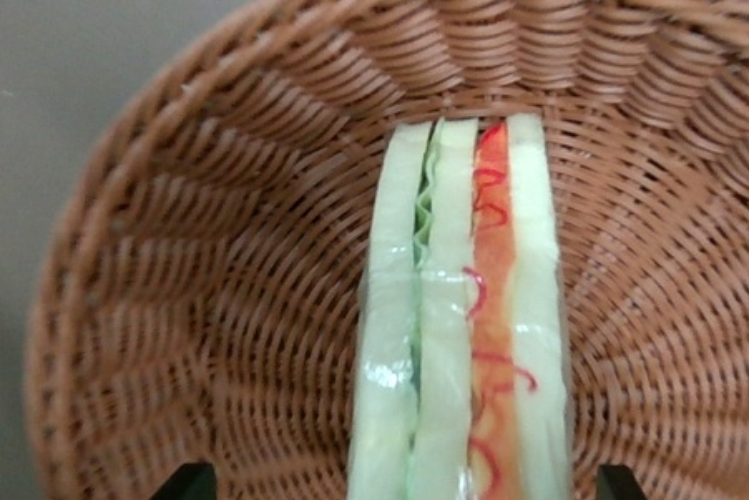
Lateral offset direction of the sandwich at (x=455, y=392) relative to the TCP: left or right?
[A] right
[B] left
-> [A] right
